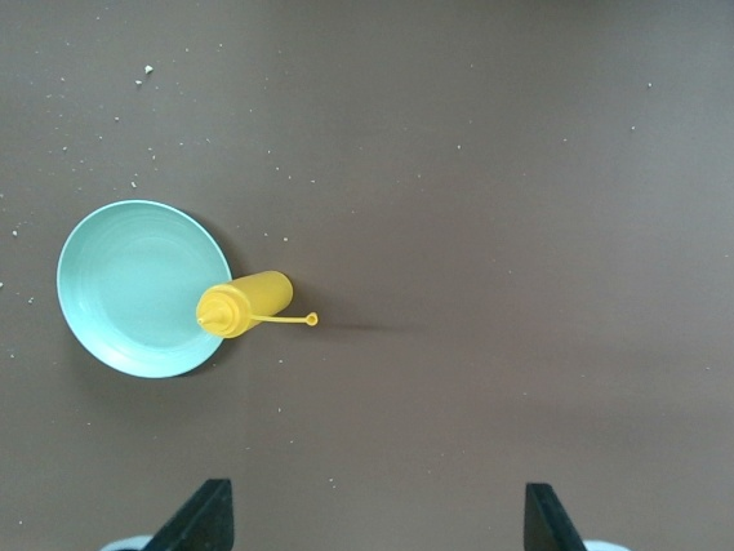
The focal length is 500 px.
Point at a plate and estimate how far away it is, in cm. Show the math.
Location: (138, 263)
Endpoints: (129, 373), (154, 202)
Span in pixels = √((154 − 129)² + (373 − 202)²) = 173 px
True span ≈ 19.7 cm
Distance from the camera = focal length × true span ÷ span in pixels = 500 × 19.7 ÷ 173 = 56.9 cm
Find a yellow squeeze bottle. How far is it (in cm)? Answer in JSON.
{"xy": [234, 306], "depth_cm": 42.4}
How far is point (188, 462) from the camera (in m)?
0.613
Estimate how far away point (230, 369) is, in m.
0.590
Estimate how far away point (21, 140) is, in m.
0.547
